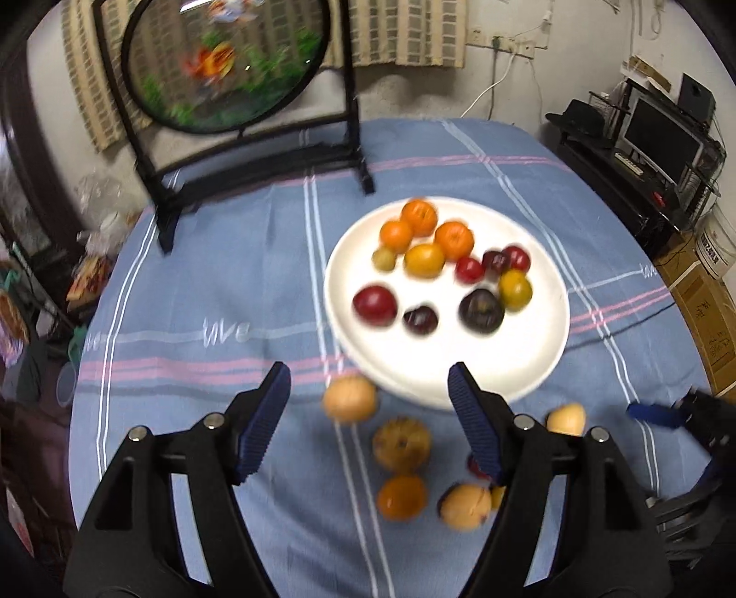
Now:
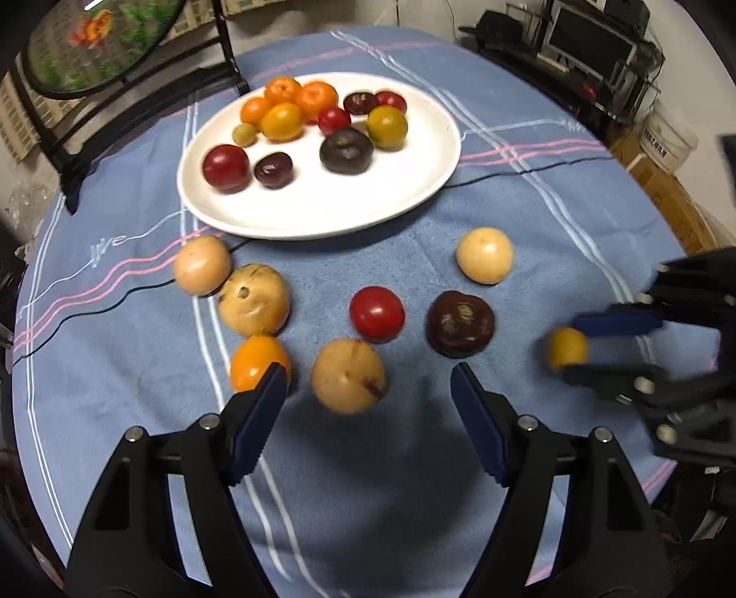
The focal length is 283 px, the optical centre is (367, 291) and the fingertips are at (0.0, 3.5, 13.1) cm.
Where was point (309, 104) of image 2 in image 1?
[450, 248]
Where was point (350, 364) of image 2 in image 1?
[475, 505]
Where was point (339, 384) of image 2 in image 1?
[465, 517]
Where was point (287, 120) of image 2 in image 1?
[431, 263]
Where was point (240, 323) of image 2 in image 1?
[395, 464]
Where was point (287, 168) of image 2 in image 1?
[433, 322]
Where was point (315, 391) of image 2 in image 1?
[443, 517]
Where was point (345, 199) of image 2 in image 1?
[478, 365]
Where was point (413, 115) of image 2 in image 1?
[533, 273]
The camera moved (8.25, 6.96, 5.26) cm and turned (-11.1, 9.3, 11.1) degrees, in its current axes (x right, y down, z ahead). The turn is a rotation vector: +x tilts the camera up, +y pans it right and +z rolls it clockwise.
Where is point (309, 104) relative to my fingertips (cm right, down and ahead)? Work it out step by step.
Same point in image 1: (450, 248)
Lens distortion: too large to triangulate
Depth by eye ~ 22.8 cm
Right of the camera ~ -5.6 cm
Down from the camera ~ -18.2 cm
From the fingertips = (right, down, depth) - fingertips = (-5.6, -18.2, 22.8) - (0.0, 3.5, 13.1) = (-5.6, -21.7, 9.7) cm
Between the fingers? no
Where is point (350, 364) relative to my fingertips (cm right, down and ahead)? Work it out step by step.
Same point in image 1: (475, 505)
Lens distortion: too large to triangulate
Depth by eye ~ 13.6 cm
Right of the camera = (x - centre x) * depth / focal length = (350 - 367) * 13.6 / 283 = -0.8 cm
Down from the camera = (y - centre y) * depth / focal length = (364 - 291) * 13.6 / 283 = 3.5 cm
From the fingertips = (right, down, depth) - fingertips = (-0.8, 3.5, 13.6) - (0.0, 3.5, 13.1) = (-0.8, 0.0, 0.5) cm
Between the fingers? maybe
